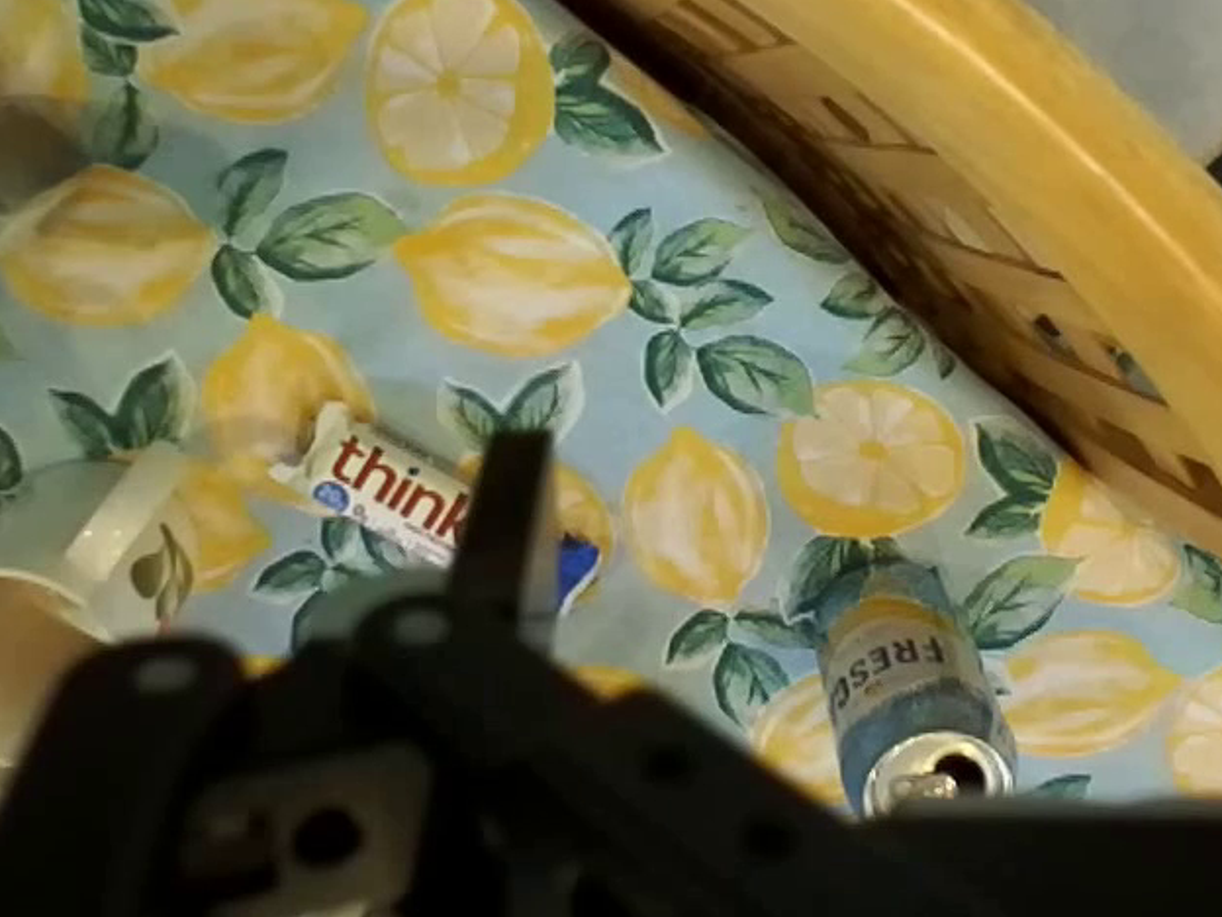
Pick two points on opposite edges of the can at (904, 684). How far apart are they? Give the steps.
Real span ≈ 6.1 cm
Edges: (826, 700), (984, 669)
Span in the image = √((984 - 826)² + (700 - 669)²) = 161 px
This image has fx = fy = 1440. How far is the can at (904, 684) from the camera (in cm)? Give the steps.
Depth = focal length × real span / span in the image = 1440 × 6.1 / 161 = 54.6 cm
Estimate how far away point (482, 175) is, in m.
0.57
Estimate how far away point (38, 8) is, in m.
0.54
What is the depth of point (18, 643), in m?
0.55
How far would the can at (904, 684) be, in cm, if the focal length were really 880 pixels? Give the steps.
Depth = focal length × real span / span in the image = 880 × 6.1 / 161 = 33.3 cm
